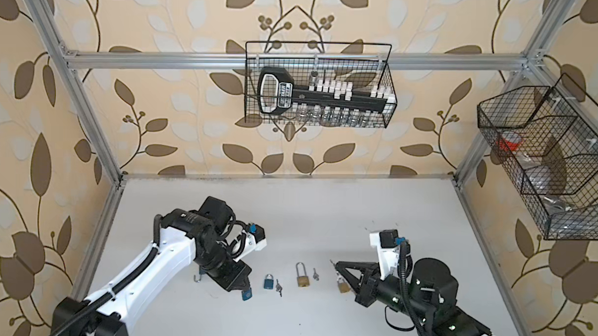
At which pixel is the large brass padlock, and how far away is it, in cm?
(303, 280), 97.3 cm
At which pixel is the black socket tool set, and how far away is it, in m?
(323, 101), 0.854 m
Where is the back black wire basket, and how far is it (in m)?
(352, 85), 0.830 m
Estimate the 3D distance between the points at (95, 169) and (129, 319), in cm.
82.8
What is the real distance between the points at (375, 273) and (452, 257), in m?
0.469
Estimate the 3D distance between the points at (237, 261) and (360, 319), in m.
0.368
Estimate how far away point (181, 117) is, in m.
1.094
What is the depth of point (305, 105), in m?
0.885
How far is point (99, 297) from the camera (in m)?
0.470
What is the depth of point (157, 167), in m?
1.252
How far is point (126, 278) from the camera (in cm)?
49.5
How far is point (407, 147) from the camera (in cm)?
116.4
